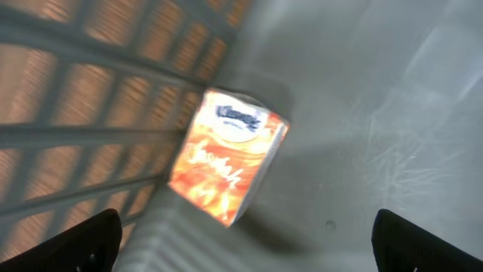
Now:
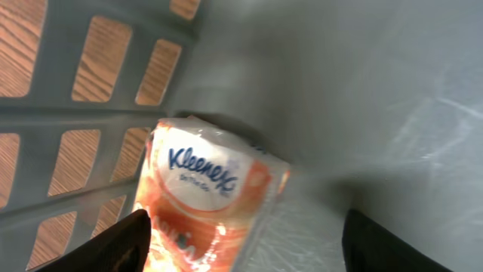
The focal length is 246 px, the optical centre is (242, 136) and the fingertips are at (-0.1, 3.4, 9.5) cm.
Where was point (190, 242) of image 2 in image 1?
[228, 163]
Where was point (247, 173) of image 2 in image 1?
[267, 118]
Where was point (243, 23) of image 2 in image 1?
[267, 35]
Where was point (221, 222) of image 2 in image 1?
[249, 148]
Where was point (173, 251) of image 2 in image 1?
[214, 172]
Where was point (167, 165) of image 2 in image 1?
[214, 115]
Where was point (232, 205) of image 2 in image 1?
[257, 137]
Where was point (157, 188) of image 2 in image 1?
[206, 130]
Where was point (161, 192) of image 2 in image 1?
[209, 132]
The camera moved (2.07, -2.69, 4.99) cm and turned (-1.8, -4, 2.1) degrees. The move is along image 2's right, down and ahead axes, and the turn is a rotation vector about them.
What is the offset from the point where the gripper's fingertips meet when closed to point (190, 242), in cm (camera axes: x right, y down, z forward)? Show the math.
In image 1: (228, 163)
Lens distortion: small
With the camera's turn undone = (228, 163) rotated by (1.8, 4, -2.1) degrees = (246, 155)
Disparity in y = 155 - 242 = -87 px
Pixels from centre = 155 - 136 = 19 px
Depth = (focal length * move down - pixels from centre * move ahead) / disparity = (246 * (-2.69) - 19 * 4.99) / (-87) = (-661.74 - 94.81) / (-87) = -756.55 / (-87) = 8.7 cm
Right of the camera = (x - centre x) * depth / focal length = (190 - 242) * 8.7 / 246 = -1.8 cm
Down from the camera = (y - centre y) * depth / focal length = (242 - 136) * 8.7 / 246 = 3.7 cm
From the fingertips = (right, down, depth) - fingertips = (-1.8, 3.7, 8.7) - (-0.1, 3.4, 9.5) = (-1.7, 0.3, -0.8) cm
Would closing now pinch that exact spot? yes
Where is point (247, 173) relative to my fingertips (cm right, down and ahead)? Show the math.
In image 1: (267, 118)
Lens distortion: small
With the camera's turn undone = (267, 118) rotated by (1.8, 4, -2.1) degrees = (284, 109)
Disparity in y = 109 - 173 = -64 px
Pixels from centre = 109 - 136 = -27 px
Depth = (focal length * move down - pixels from centre * move ahead) / disparity = (246 * (-2.69) - (-27) * 4.99) / (-64) = (-661.74 - (-134.73)) / (-64) = -527.01 / (-64) = 8.2 cm
Right of the camera = (x - centre x) * depth / focal length = (247 - 242) * 8.2 / 246 = 0.2 cm
Down from the camera = (y - centre y) * depth / focal length = (173 - 136) * 8.2 / 246 = 1.2 cm
From the fingertips = (right, down, depth) - fingertips = (0.2, 1.2, 8.2) - (-0.1, 3.4, 9.5) = (0.3, -2.2, -1.3) cm
Would closing now pinch that exact spot? no
